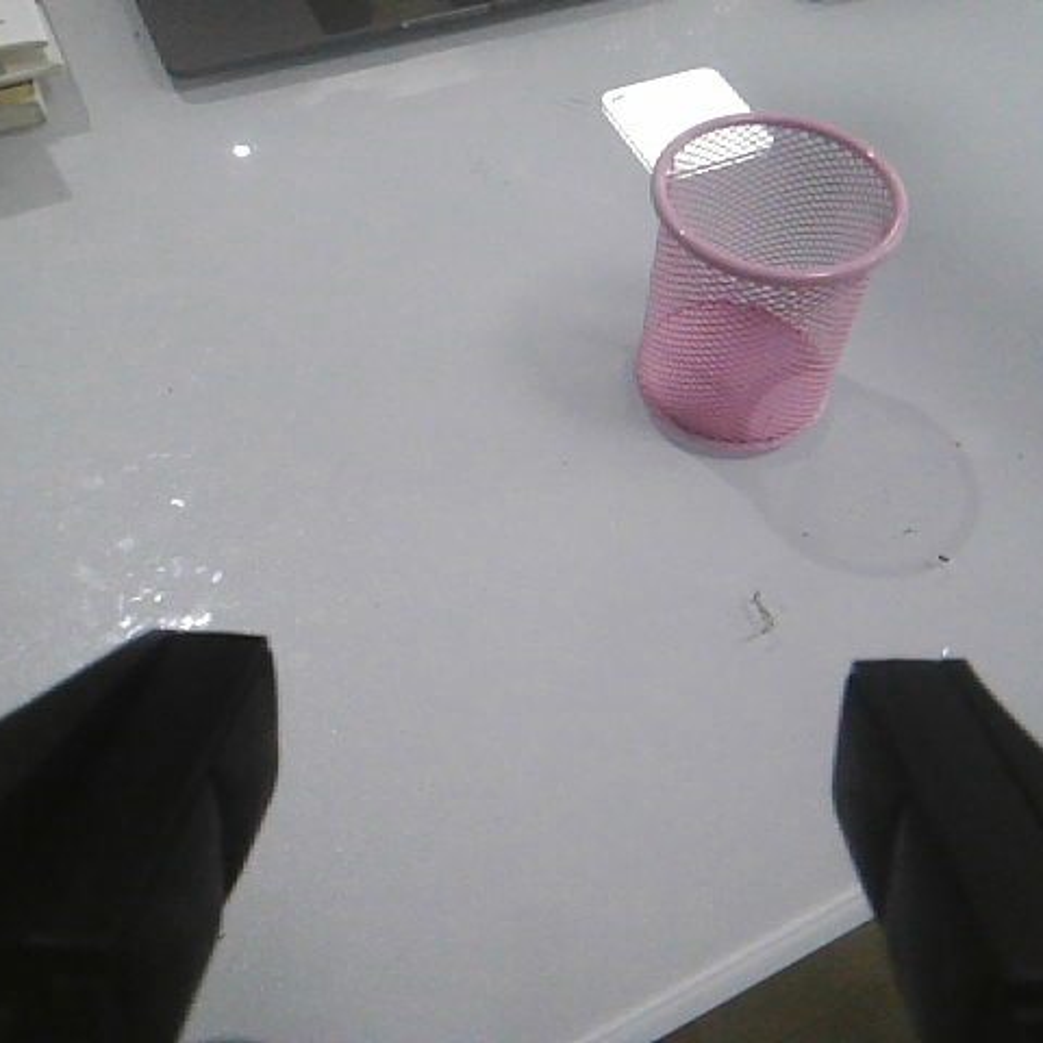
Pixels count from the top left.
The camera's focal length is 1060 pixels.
With col = 1 - int(2 * x / width), which index would the cup get, column 1 or column 0?
(a) column 1
(b) column 0
Answer:
(b)
To tow the cup closer to the centre of the photo, which side of it should the rope be tied to, right or left?
(a) left
(b) right
Answer:
(a)
